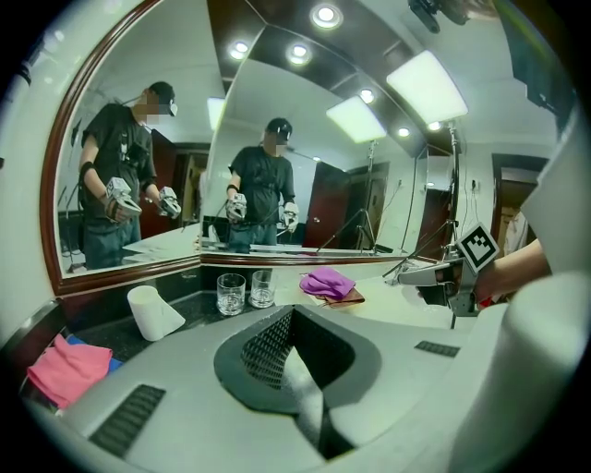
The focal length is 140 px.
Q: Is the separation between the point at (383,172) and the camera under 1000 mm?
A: no
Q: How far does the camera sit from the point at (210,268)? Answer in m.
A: 0.391 m from the camera.
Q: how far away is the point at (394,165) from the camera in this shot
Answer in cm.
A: It's roughly 139.0 cm from the lens.
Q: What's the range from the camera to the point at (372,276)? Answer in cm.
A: Roughly 74.0 cm from the viewpoint.
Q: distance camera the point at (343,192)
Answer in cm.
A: 218.2 cm or so.
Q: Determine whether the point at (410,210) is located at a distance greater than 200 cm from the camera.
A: no
